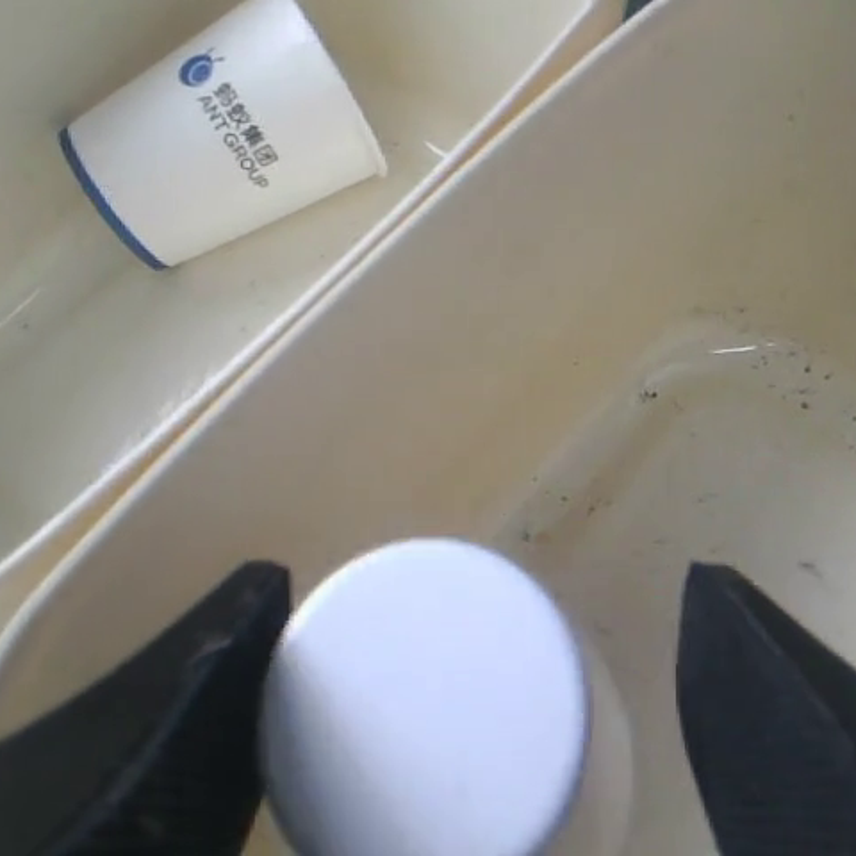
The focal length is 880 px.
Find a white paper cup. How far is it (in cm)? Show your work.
Position in the image: (222, 131)
Opposite edges: (102, 216), (339, 72)
Span in pixels = √((339 - 102)² + (216 - 72)²) = 277 px
True span ≈ 8.8 cm
Distance from the camera = focal length × true span / span in pixels = 880 × 8.8 / 277 = 28.0 cm
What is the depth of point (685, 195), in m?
0.223
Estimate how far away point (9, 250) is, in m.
0.299
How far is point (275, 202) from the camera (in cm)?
29.5
